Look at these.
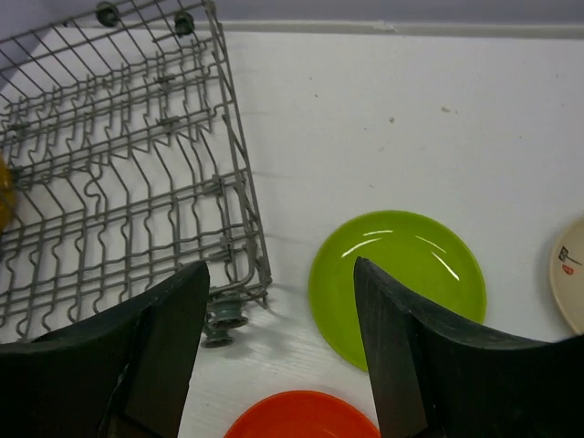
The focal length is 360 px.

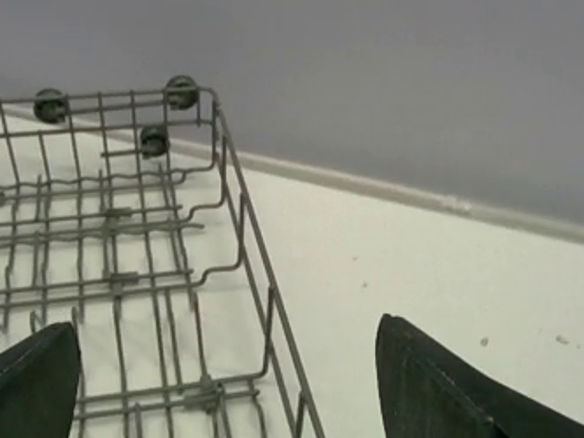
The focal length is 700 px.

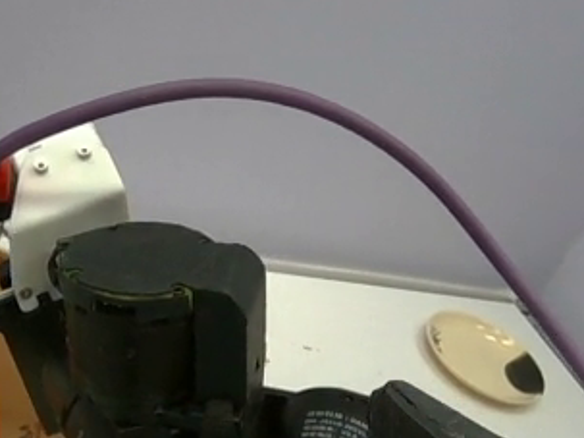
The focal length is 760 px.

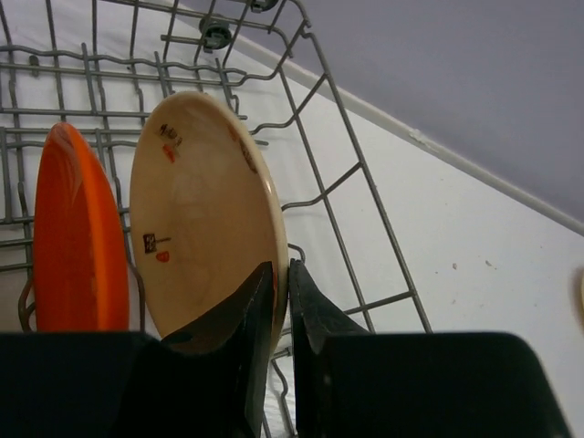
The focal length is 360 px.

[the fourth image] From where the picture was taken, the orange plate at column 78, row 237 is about 17.1 cm away.
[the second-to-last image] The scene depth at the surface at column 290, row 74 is 77.5 cm.
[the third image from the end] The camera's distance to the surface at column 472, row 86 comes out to 61.2 cm.
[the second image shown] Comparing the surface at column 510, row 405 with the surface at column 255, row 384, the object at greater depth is the surface at column 255, row 384.
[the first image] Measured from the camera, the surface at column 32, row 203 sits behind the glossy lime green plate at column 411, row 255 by 10.6 cm.
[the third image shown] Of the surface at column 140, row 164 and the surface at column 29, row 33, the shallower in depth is the surface at column 29, row 33.
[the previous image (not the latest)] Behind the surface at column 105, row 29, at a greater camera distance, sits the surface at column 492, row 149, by 24.8 cm.
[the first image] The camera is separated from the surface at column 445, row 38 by 46.4 cm.
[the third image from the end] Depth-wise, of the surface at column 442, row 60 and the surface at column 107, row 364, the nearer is the surface at column 107, row 364.
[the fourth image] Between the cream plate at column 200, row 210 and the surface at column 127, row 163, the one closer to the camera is the cream plate at column 200, row 210.
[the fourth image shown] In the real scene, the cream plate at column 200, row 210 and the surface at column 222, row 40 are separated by 21.8 cm, point to point.
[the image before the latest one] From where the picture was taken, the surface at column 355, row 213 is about 91.9 cm away.
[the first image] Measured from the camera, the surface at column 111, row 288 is 38.4 cm away.
